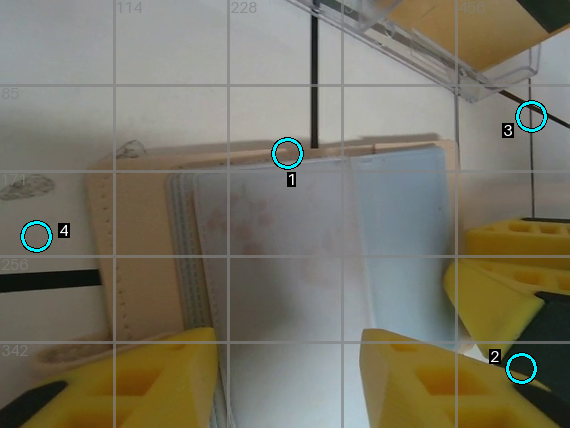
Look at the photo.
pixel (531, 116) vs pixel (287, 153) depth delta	12.5 centimeters
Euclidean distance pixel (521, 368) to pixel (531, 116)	19.2 centimeters
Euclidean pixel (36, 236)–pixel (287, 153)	7.6 centimeters
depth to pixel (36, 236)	7.9 centimeters
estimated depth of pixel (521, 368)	12.9 centimeters
